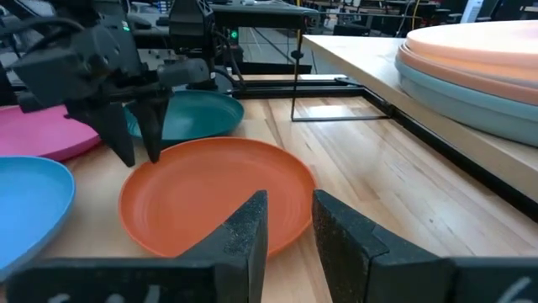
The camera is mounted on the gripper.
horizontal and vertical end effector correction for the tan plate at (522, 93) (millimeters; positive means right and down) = [106, -37]
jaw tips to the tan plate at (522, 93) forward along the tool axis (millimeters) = 29
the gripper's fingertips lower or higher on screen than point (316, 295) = higher
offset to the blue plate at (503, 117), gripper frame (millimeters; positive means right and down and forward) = [106, -25, 36]
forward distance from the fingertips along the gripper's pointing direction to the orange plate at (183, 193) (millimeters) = 176
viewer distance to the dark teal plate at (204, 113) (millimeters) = 486
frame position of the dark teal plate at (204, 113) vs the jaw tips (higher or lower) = higher
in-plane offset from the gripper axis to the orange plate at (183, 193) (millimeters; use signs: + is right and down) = [-106, 95]
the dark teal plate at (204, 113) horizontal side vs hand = left
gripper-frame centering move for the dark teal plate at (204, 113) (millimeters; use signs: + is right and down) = [-125, 50]
